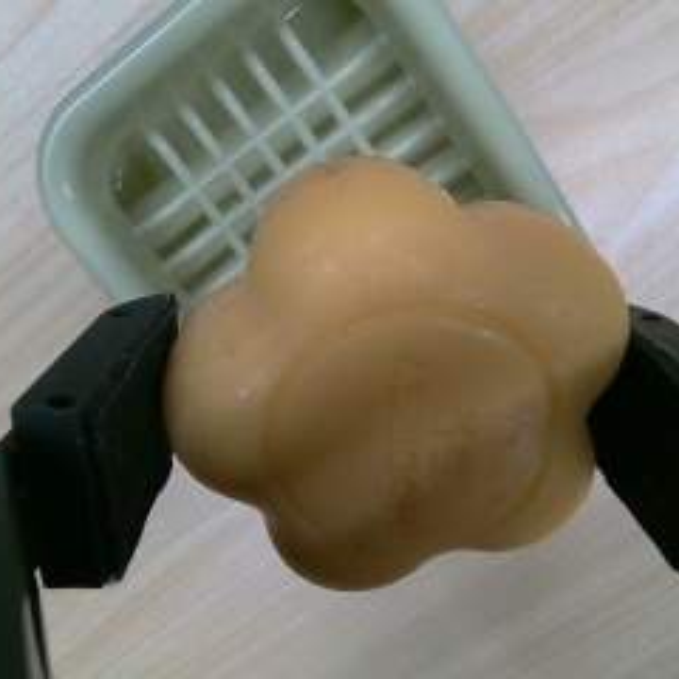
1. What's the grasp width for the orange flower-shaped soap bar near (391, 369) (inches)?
about 2.4 inches
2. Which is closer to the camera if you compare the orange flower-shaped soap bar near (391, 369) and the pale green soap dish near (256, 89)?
the orange flower-shaped soap bar
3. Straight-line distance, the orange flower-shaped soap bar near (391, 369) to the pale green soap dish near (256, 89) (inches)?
about 3.3 inches
